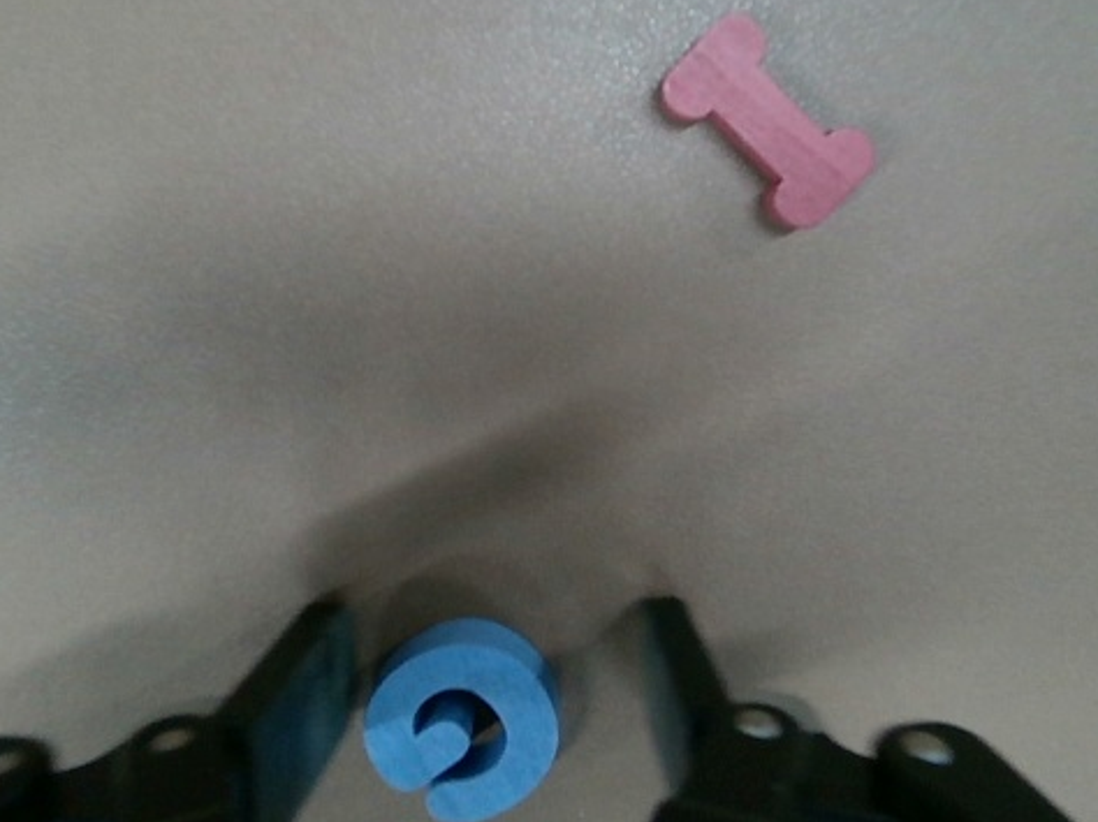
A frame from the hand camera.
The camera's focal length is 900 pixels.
1. Tell me if the round blue letter located at (462, 716) is wider than 10 mm.
Yes
2. the depth at the round blue letter located at (462, 716)? [mm]
143 mm
3. What distance is there between the pink bar-shaped letter located at (767, 151) and the round blue letter located at (462, 716)? [mm]
101 mm
4. what depth is the pink bar-shaped letter located at (767, 151) at
[mm]
133 mm
